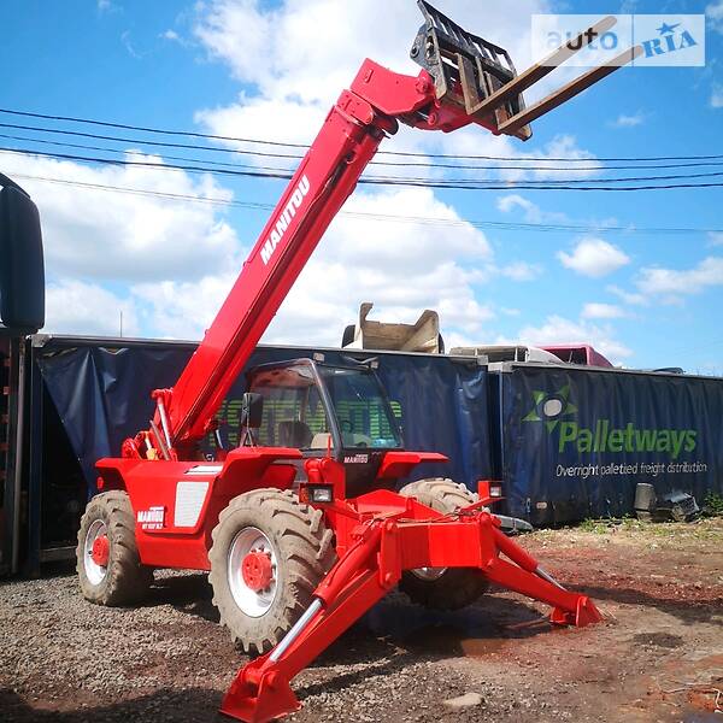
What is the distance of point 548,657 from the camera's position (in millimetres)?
5414

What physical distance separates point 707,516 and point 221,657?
10.7 metres

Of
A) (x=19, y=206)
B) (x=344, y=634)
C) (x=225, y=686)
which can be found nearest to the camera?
(x=19, y=206)

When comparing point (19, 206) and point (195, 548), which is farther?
point (195, 548)

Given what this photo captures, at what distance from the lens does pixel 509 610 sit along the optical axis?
6930 mm

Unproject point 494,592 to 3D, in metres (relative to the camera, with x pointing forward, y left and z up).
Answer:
(7.69, -1.31, -2.27)

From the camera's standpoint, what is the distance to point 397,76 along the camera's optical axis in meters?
6.14

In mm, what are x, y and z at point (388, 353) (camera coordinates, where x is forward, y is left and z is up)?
(10727, -372, 107)

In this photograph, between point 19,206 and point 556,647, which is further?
point 556,647

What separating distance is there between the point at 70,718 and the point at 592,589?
504 centimetres

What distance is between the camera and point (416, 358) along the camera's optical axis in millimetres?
11023

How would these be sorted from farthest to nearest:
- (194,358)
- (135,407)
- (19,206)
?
(135,407) → (194,358) → (19,206)

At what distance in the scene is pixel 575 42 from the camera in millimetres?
4582

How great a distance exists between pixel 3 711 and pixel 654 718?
3.65m

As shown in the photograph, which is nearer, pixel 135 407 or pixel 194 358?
pixel 194 358

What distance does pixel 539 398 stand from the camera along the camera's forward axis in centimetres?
1182

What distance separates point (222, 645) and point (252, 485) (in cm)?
125

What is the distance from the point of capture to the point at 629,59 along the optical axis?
14.8 ft

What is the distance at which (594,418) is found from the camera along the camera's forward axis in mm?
12414

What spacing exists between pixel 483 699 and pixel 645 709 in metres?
0.90

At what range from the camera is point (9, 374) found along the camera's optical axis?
27.7 feet

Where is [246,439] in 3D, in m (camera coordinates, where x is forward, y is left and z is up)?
(6.73, 0.99, -0.67)

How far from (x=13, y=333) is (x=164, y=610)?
460 cm
